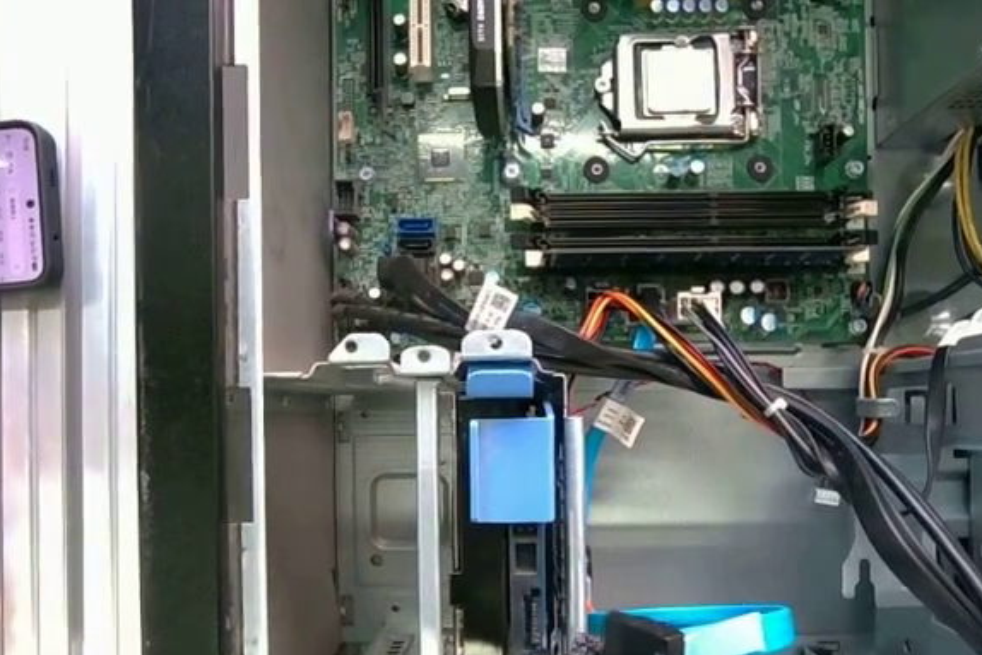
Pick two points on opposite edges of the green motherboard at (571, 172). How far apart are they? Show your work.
Physical size ≈ 24.2 cm
Edges: (336, 172), (866, 172)
Size in pixels = 866 − 336 = 530 px
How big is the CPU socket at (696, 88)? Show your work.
Physical size ≈ 7.3 cm
Edges: (597, 92), (756, 87)
Size in pixels = √((756 − 597)² + (92 − 87)²) = 159 px
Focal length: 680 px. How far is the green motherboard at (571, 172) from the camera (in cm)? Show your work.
Distance = focal length × physical size / size in pixels = 680 × 24.2 / 530 = 31.0 cm
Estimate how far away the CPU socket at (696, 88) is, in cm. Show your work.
Distance = focal length × physical size / size in pixels = 680 × 7.3 / 159 = 31.2 cm
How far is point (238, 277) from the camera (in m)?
0.158
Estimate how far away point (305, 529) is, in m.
0.268
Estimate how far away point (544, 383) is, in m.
0.176
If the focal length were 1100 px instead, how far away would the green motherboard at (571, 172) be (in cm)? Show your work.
Distance = focal length × physical size / size in pixels = 1100 × 24.2 / 530 = 50.2 cm
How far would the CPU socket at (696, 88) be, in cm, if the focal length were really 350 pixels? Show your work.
Distance = focal length × physical size / size in pixels = 350 × 7.3 / 159 = 16.1 cm
